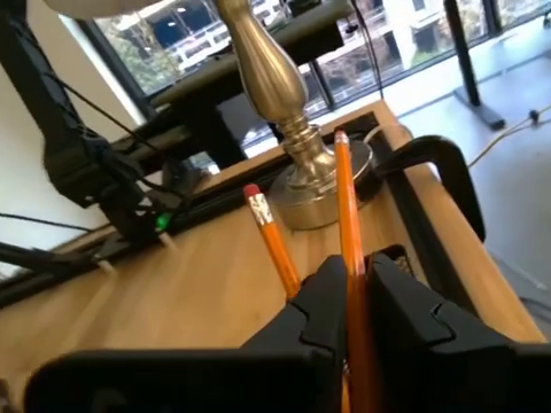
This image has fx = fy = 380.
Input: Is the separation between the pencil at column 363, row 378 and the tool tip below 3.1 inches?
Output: yes
